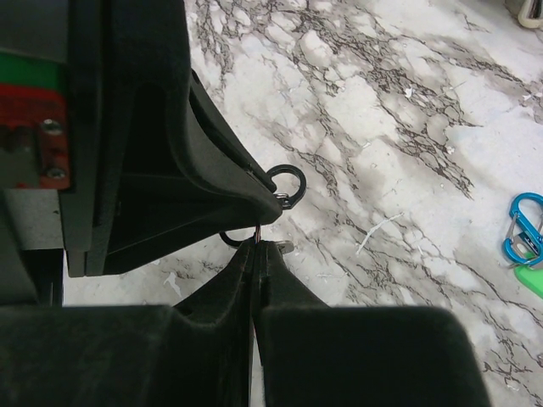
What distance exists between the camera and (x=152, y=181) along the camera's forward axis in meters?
0.100

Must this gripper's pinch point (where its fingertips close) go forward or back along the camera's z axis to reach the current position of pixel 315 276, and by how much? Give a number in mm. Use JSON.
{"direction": "forward", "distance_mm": 69}

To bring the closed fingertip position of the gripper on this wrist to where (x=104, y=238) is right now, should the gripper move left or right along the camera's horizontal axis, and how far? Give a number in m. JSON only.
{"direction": "left", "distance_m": 0.039}

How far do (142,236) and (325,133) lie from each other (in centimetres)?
17.5

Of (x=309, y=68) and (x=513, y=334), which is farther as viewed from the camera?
(x=309, y=68)

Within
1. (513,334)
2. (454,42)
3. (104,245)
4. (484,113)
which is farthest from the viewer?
(454,42)

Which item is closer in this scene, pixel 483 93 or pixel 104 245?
pixel 104 245

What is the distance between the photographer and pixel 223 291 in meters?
0.088

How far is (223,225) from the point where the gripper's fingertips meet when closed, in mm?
18

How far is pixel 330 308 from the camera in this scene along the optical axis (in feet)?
0.113

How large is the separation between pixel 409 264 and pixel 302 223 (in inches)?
2.92

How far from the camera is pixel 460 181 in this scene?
0.756 ft

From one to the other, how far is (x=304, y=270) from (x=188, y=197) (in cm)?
12.4

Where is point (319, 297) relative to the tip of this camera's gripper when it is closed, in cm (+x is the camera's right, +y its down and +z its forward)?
(3.6, 4.1, 6.4)

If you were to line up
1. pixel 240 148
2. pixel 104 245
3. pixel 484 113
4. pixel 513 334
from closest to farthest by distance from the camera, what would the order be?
pixel 104 245 → pixel 240 148 → pixel 513 334 → pixel 484 113

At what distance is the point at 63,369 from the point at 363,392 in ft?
0.090

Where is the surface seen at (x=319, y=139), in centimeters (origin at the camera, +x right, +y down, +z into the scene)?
(3.5, -4.9, 24.9)

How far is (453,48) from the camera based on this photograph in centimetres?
26.6

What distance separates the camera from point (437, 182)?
0.759 feet

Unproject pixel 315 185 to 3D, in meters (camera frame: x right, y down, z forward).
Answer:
(0.030, -0.014, 0.238)

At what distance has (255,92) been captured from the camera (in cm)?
26.8

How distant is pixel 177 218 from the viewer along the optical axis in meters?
0.116

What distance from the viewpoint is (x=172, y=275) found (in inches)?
8.88

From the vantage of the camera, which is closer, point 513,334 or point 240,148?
point 240,148

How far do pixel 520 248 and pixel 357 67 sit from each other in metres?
0.175

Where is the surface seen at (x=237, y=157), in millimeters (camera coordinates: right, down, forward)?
(-13, -17, 118)

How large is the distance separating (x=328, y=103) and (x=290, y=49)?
0.203ft
